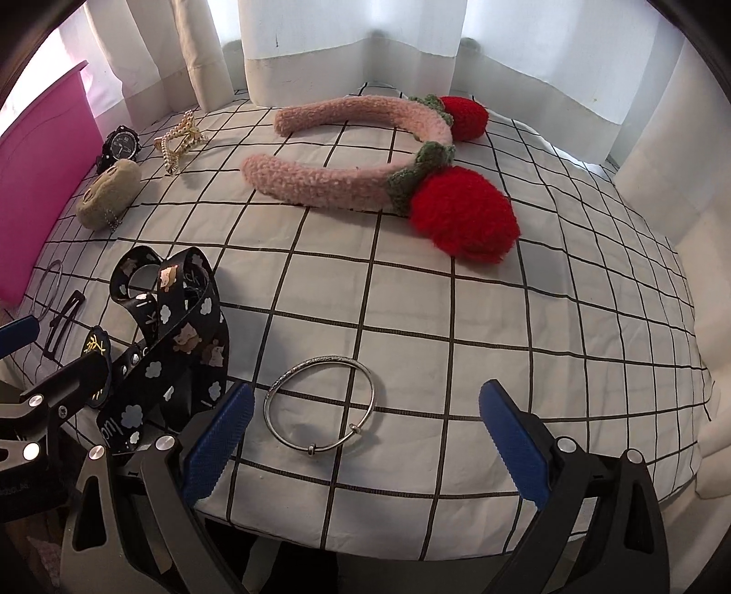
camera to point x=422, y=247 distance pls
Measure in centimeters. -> 16.1
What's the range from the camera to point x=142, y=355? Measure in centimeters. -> 12.4
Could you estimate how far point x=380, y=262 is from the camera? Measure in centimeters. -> 15.6
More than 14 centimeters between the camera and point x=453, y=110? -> Yes
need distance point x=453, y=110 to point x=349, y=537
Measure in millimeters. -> 301
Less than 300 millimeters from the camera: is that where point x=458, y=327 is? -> Yes
